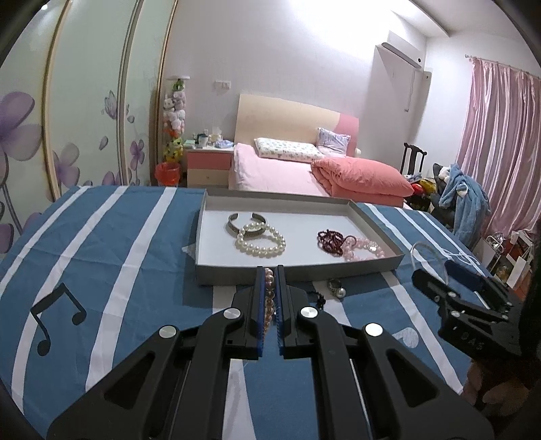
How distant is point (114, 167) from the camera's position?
114.6 cm

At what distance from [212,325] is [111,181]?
1.545m

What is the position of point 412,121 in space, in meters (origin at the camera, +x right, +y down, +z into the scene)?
(2.193, -1.509, 2.396)

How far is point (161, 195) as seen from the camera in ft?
1.315

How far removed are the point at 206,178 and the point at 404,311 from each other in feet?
6.566

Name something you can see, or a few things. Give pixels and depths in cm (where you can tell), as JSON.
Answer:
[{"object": "flowered wardrobe", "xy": [68, 118]}, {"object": "pink pearl bracelet", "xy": [269, 298]}, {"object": "pink bead bracelet", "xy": [365, 246]}, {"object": "bedside cabinet", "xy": [208, 166], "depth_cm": 191.4}, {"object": "pink bed", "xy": [287, 172], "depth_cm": 159.4}, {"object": "grey tray", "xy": [298, 276], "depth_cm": 25.4}]

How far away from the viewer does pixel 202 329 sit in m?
0.064

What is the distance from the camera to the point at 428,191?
1854mm

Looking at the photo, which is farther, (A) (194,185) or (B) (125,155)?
(A) (194,185)

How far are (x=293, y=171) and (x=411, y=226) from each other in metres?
1.253

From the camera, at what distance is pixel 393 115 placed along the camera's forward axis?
7.560 ft

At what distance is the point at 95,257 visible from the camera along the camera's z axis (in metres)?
0.219

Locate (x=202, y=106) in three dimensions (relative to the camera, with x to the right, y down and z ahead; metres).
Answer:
(-0.713, -1.190, 1.882)

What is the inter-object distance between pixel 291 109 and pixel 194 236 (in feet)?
7.026

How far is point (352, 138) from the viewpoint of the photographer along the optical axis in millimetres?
2301

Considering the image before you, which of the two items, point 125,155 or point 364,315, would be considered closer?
point 364,315

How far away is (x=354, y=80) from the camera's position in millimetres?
1995

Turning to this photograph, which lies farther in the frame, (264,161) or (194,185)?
(194,185)
